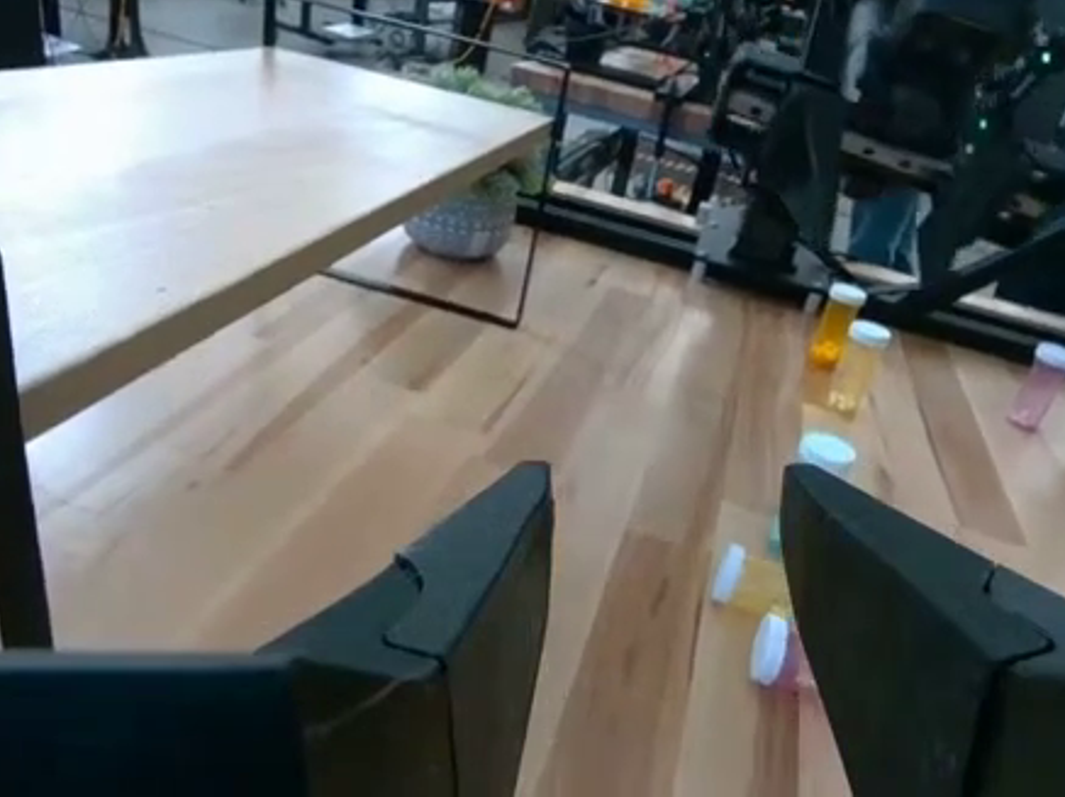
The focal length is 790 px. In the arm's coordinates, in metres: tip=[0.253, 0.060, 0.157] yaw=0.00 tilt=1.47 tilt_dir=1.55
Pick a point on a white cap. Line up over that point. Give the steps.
White cap: at (768, 649)
Going straight down, the gripper lands: below the image
Offset right in the image: about 0.086 m
Offset up in the image: about 0.146 m
Image right, in the arm's axes = (cos(yaw), sin(yaw)) = (cos(0.00), sin(0.00)) = (1.000, 0.000)
Image up, in the arm's axes = (-sin(yaw), cos(yaw)) = (0.000, 1.000)
Move = offset right * image right + offset up * image up = 0.086 * (1.000, 0.000) + 0.146 * (0.000, 1.000) = (0.086, 0.146) m
New position = tip + move = (0.253, 0.060) + (0.086, 0.146) = (0.339, 0.206) m
Distance to move = sqrt(0.086^2 + 0.146^2) = 0.169 m
Lined up before moving (within 0.02 m)? 0.169 >= 0.02, so no
